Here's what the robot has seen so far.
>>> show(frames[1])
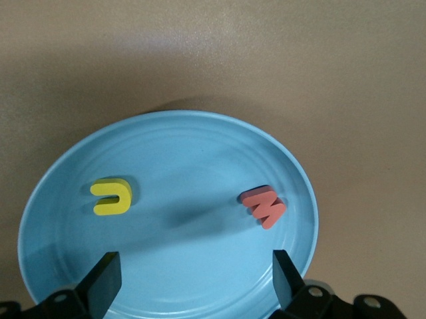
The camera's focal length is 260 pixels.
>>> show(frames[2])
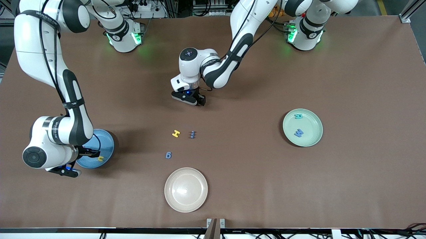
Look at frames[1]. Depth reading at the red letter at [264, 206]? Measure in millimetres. 189mm
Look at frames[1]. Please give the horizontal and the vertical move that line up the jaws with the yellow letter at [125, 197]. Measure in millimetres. left: 47mm and up: 35mm
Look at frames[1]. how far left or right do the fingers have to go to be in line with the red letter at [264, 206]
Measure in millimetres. right: 48mm
